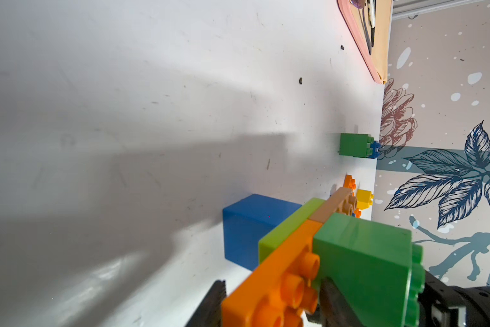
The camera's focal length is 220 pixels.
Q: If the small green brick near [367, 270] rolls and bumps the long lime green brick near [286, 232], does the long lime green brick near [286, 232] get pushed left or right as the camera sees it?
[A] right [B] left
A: B
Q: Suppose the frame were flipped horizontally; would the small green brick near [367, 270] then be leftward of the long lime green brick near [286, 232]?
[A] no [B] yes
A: B
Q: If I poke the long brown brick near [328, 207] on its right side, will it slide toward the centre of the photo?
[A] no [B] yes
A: B
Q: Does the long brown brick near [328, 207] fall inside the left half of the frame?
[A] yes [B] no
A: B
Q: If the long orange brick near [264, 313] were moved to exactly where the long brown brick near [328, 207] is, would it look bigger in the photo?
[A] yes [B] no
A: B
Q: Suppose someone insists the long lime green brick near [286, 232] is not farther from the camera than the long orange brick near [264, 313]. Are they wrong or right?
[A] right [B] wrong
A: B
